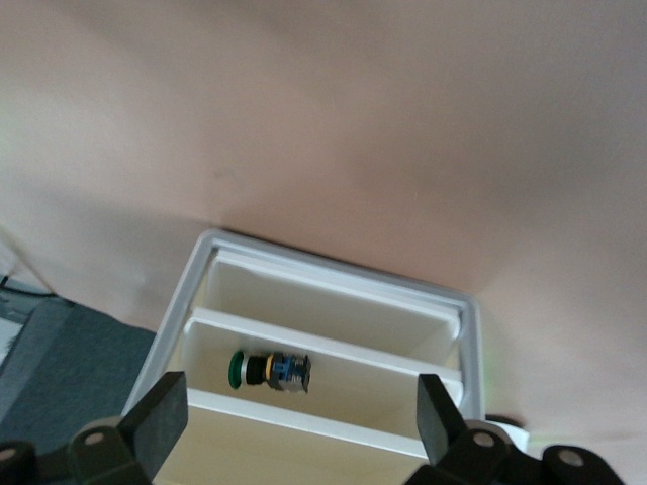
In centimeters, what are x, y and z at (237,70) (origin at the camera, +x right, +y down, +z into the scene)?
(-5.6, -11.0, 24.2)

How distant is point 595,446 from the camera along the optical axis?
75.0cm

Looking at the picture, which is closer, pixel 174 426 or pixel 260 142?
pixel 174 426

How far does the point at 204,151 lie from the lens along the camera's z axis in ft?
1.006

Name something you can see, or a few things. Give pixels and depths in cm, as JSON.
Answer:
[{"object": "white drawer", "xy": [303, 333], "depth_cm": 34.8}, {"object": "green-capped button", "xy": [270, 370], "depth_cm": 37.7}]

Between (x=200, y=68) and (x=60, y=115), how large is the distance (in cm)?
14.4

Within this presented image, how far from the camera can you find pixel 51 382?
7.318 ft

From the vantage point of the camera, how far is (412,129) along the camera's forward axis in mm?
253

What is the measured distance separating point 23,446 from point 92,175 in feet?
1.045

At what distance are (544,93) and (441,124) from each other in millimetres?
58

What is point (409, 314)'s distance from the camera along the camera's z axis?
1.333ft

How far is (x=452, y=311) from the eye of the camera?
0.393 m

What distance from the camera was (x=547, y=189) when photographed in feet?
0.885

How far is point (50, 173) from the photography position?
0.372 m

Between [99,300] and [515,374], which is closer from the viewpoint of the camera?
[515,374]

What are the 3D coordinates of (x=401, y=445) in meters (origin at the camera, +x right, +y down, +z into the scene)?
(0.062, 0.163, 0.320)

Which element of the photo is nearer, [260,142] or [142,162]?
[260,142]

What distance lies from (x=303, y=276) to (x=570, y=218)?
0.230m
